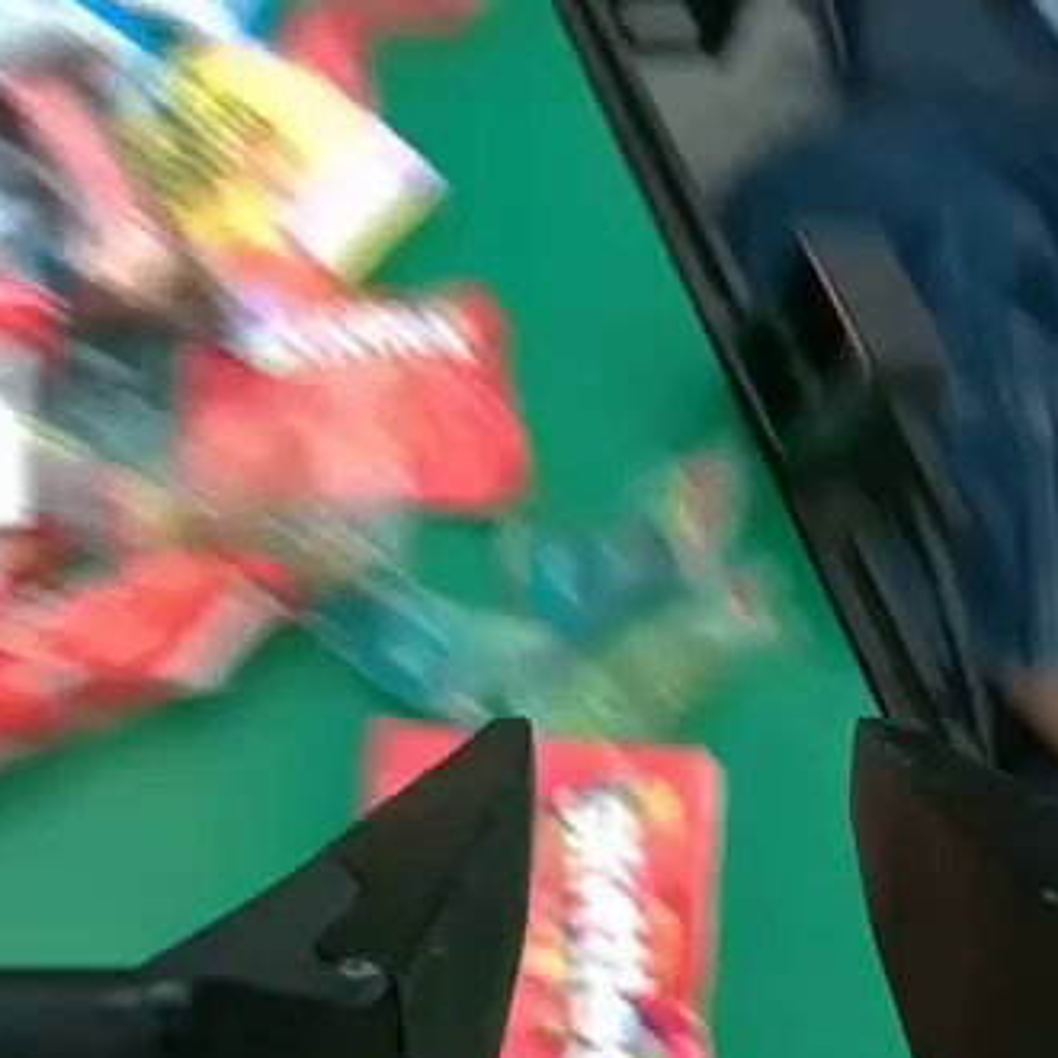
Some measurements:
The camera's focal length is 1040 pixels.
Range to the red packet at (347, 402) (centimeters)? 25.8 centimeters
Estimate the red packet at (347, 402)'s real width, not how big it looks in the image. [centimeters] 8.1 centimeters
